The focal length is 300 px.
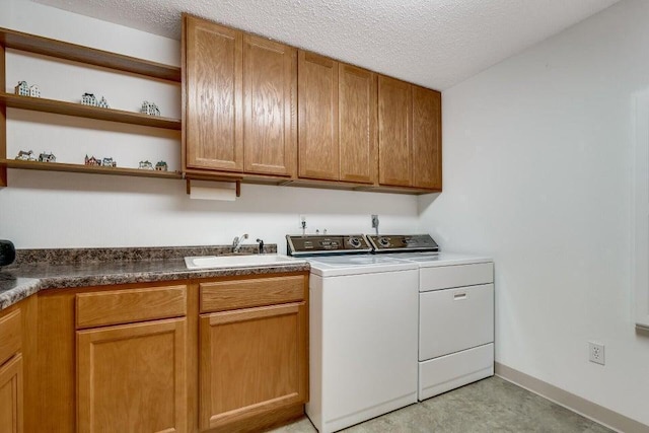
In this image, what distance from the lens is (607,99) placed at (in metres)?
1.66

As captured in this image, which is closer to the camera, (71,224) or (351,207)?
(71,224)

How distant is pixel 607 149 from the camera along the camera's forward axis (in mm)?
1659

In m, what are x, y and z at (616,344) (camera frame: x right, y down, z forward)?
(1.59, 0.70, 1.61)

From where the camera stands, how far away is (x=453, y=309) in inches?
79.0

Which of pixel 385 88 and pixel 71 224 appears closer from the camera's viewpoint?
pixel 71 224

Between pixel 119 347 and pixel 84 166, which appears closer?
pixel 119 347

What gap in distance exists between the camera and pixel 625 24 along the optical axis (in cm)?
159

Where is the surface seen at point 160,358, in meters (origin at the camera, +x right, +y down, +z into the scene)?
(-0.77, 0.67, 1.39)

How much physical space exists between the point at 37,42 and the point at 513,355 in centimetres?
347

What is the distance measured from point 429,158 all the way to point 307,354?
191 cm

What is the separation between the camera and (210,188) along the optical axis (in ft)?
6.62

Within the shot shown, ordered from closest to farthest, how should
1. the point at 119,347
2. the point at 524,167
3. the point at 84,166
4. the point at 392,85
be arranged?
the point at 119,347, the point at 84,166, the point at 524,167, the point at 392,85

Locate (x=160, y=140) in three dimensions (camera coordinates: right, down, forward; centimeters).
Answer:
(-107, -50, 194)

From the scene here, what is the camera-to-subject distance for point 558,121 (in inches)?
74.2

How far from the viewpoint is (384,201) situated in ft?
9.15

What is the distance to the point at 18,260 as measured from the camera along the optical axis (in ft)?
5.25

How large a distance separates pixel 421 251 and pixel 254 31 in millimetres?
2119

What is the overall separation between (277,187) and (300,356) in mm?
1219

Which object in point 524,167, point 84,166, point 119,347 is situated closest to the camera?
point 119,347

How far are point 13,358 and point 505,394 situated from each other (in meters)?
2.56

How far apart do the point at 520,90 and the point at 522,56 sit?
236 millimetres

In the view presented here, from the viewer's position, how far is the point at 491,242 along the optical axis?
7.48 feet
